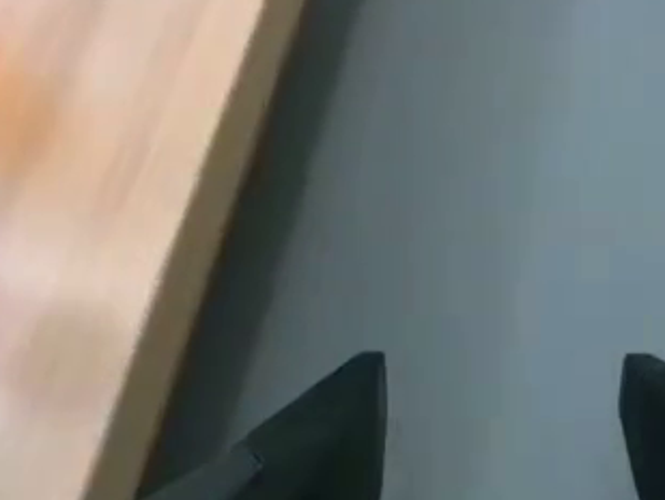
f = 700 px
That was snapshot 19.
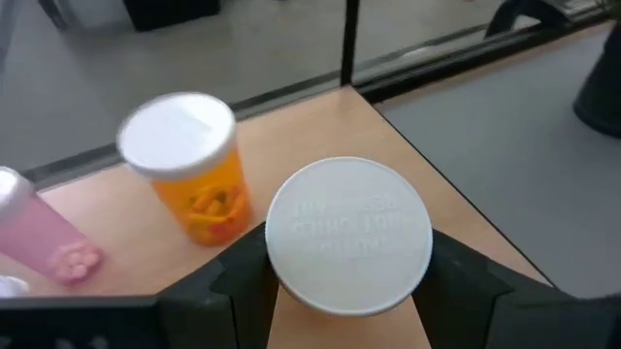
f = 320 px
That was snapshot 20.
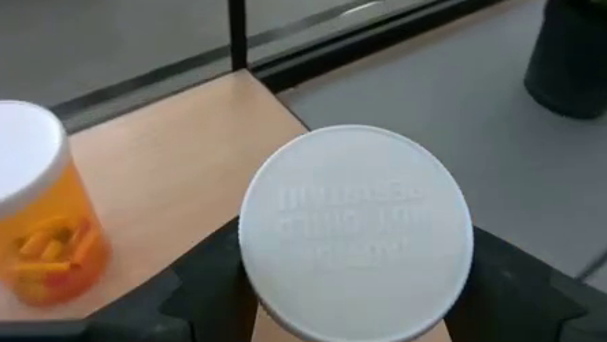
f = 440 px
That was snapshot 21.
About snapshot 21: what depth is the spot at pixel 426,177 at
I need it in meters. 0.080 m.
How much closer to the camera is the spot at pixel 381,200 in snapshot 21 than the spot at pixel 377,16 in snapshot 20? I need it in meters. 2.053 m.
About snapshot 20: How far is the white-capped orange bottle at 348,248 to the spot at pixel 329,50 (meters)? 1.977 m.
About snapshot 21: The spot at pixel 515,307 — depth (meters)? 0.069 m.
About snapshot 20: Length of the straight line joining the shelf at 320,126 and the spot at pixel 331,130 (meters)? 0.008 m.
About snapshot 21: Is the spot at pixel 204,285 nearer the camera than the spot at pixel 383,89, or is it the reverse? The spot at pixel 204,285.
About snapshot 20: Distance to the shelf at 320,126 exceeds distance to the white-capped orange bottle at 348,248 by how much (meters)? 0.143 m.
